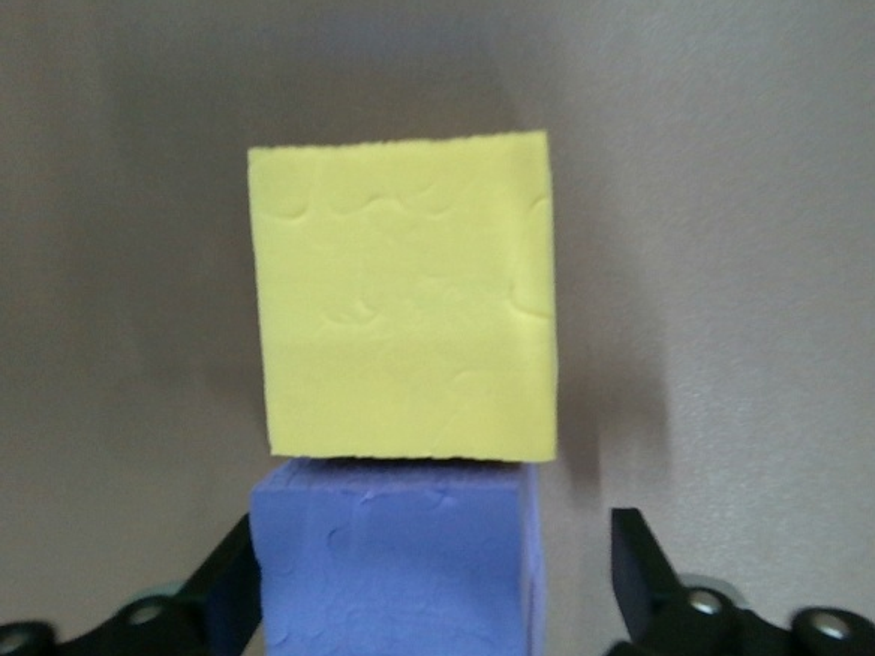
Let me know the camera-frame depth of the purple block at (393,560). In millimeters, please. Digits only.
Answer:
117
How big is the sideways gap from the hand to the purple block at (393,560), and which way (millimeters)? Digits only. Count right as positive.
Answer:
-8
